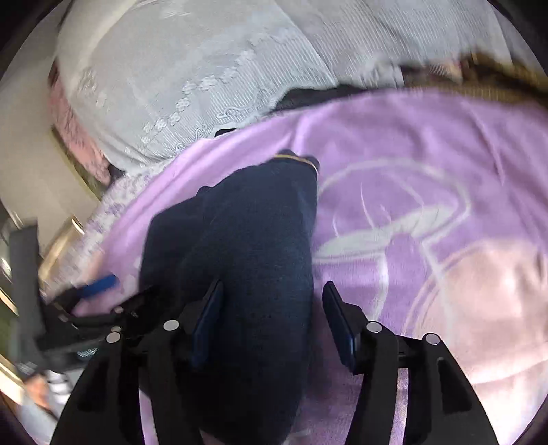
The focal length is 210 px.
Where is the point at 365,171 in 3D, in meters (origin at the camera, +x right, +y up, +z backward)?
(0.085, 0.059, -0.182)

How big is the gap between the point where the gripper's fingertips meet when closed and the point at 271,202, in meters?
0.057

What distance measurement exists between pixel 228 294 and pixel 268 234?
40 mm

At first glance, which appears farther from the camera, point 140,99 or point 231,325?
point 140,99

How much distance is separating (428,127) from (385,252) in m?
0.157

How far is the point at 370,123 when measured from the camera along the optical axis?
0.213 m

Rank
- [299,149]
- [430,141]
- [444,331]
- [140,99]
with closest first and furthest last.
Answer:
1. [444,331]
2. [430,141]
3. [299,149]
4. [140,99]

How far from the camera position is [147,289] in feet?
0.465

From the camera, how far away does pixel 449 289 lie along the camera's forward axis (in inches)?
3.73

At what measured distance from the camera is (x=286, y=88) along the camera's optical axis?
40.0 centimetres

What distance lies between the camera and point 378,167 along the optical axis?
0.579ft

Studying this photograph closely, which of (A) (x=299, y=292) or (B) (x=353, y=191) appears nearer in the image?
(A) (x=299, y=292)

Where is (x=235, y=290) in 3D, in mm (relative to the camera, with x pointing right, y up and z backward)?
(-21, -29, -106)

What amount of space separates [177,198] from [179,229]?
5.81 inches

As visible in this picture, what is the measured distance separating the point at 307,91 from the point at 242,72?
160mm

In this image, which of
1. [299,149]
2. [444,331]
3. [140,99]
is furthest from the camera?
[140,99]

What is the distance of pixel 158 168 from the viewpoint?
530 mm

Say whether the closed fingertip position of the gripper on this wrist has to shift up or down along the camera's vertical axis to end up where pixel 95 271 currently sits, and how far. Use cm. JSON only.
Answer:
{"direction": "down", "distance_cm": 3.4}

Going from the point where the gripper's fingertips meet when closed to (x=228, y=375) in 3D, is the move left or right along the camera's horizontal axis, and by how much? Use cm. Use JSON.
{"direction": "left", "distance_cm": 2.3}

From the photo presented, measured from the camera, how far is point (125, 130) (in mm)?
543

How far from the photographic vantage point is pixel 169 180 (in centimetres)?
35.1

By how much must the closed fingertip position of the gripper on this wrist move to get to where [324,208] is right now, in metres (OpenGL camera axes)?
(0.040, 0.058, -0.047)

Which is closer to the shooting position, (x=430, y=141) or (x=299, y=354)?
(x=299, y=354)

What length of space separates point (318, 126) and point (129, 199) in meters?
0.583

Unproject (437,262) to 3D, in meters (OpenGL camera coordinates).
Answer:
(0.104, -0.018, -0.106)

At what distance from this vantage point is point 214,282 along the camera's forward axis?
0.360 feet

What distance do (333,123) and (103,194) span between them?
1640 mm
